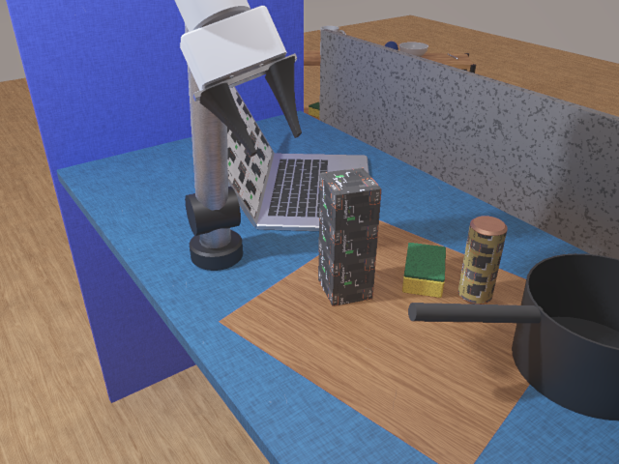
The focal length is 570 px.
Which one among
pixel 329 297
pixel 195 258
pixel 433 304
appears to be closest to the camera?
pixel 433 304

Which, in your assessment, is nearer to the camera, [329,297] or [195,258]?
[329,297]

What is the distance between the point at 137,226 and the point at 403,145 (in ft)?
2.323

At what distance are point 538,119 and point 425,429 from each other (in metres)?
0.697

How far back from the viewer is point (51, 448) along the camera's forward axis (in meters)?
1.569

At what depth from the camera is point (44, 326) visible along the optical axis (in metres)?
1.996

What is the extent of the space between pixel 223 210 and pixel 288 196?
262mm

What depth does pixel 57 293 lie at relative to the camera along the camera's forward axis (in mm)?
2155

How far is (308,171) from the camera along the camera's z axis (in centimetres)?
126.9

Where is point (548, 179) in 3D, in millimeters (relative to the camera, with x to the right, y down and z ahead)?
(475, -105, 1141)

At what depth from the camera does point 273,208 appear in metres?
1.127

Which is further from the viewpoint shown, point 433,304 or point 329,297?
point 329,297

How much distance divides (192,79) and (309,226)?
1.276ft

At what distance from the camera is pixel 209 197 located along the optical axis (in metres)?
0.905

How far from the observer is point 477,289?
2.878ft

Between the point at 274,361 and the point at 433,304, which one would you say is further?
the point at 274,361

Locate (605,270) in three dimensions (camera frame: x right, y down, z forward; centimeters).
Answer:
(41.9, 5.4, 81.4)

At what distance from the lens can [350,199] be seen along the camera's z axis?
0.796 meters

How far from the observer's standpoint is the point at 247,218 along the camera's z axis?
1118 mm

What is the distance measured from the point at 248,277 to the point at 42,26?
69.9cm

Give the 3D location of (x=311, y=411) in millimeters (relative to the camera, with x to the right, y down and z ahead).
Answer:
(3, 225, 715)

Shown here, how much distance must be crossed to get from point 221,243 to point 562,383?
0.553 m

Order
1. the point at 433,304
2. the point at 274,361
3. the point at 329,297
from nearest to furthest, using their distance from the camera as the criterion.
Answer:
the point at 433,304, the point at 274,361, the point at 329,297
